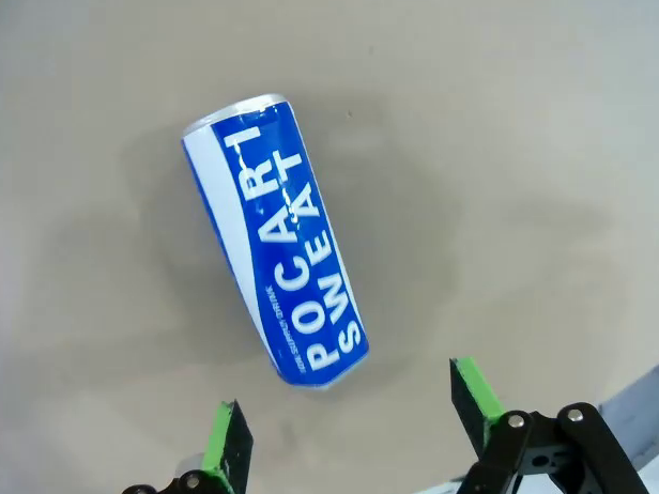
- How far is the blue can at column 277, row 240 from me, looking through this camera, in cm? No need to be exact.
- approx. 16cm
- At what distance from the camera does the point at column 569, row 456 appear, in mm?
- approx. 84mm
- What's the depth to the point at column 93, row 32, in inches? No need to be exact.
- approx. 6in
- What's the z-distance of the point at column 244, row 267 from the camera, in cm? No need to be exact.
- approx. 16cm
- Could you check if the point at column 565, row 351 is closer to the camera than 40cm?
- yes
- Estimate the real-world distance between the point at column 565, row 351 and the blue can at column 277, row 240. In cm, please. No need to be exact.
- approx. 30cm
